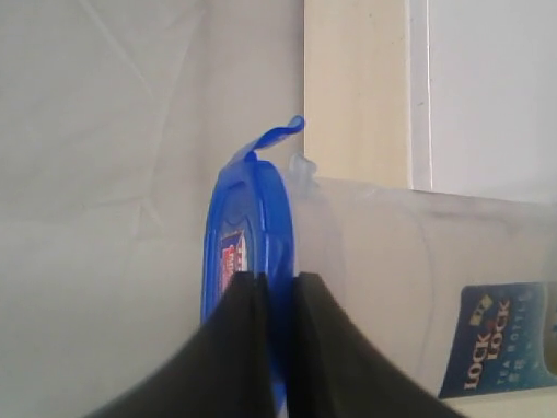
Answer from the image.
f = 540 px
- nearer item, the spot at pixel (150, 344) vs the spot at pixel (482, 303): The spot at pixel (482, 303)
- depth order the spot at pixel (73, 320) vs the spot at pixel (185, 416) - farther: The spot at pixel (73, 320)
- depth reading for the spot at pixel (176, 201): 57.7 centimetres
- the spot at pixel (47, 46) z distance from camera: 55.8 centimetres
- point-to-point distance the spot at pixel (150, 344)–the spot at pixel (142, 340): 0.8 centimetres
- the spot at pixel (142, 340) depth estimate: 55.2 centimetres
